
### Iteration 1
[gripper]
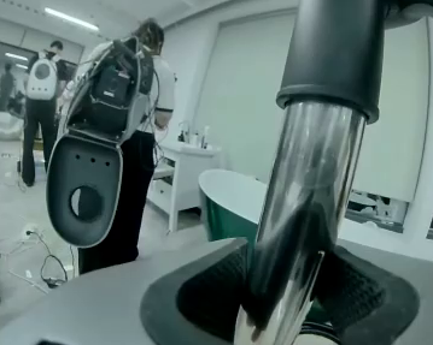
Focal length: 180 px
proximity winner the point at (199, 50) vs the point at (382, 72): The point at (382, 72).
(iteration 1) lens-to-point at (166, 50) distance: 2.84 meters.
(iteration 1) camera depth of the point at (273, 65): 1.67 meters.

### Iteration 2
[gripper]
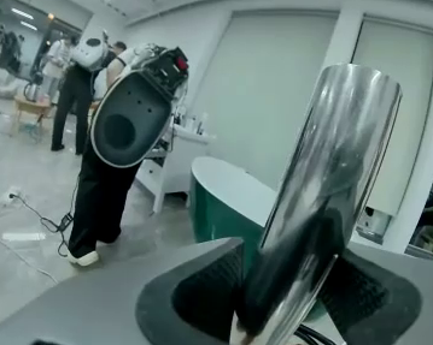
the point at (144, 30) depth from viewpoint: 3.42 meters.
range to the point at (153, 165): 1.76 meters.
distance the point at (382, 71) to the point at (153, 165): 2.27 meters.
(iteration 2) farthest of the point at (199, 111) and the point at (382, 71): The point at (199, 111).
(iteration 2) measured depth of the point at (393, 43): 0.88 meters.
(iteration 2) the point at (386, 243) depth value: 0.99 meters.
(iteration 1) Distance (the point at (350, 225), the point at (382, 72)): 1.31 meters.
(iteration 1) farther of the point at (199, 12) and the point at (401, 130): The point at (199, 12).
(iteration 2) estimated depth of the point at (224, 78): 2.11 meters.
